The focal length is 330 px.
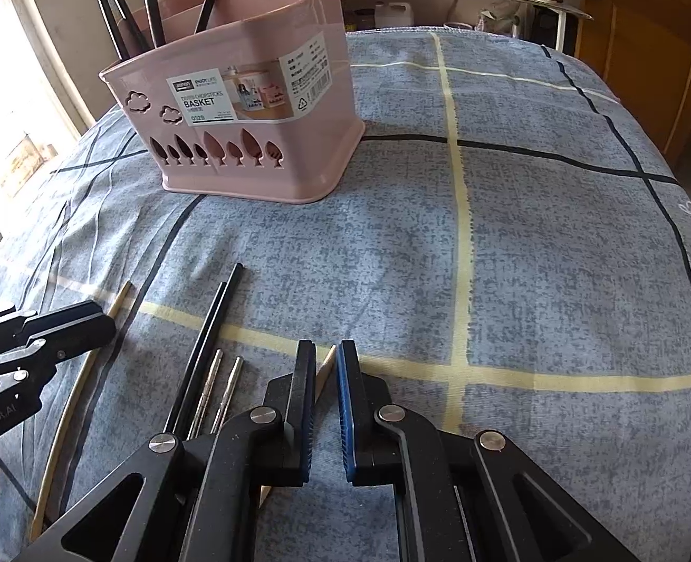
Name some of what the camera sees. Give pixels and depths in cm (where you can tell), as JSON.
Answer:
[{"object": "pink chopstick basket", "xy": [240, 126], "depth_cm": 15.2}, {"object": "wooden door", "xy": [642, 20]}]

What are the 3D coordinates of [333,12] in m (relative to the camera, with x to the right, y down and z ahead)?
(-0.003, -0.148, 0.134)

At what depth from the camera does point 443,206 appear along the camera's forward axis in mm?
164

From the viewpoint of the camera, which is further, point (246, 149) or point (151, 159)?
point (151, 159)

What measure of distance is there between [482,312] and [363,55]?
32.9 centimetres

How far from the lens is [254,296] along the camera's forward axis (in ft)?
0.49

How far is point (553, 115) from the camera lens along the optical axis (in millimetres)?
207

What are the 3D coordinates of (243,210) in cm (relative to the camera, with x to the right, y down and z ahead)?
(-6.1, -4.2, 18.4)

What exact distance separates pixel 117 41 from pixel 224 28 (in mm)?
125

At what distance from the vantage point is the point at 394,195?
6.82 inches

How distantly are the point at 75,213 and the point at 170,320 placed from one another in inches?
7.93

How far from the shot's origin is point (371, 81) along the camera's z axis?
0.871 feet

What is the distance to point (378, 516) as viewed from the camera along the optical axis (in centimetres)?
9.2

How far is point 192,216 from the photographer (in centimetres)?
18.9

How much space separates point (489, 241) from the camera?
147mm

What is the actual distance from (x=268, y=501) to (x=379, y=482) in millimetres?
57

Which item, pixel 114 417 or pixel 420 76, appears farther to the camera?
pixel 420 76

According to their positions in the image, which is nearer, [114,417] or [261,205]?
[114,417]
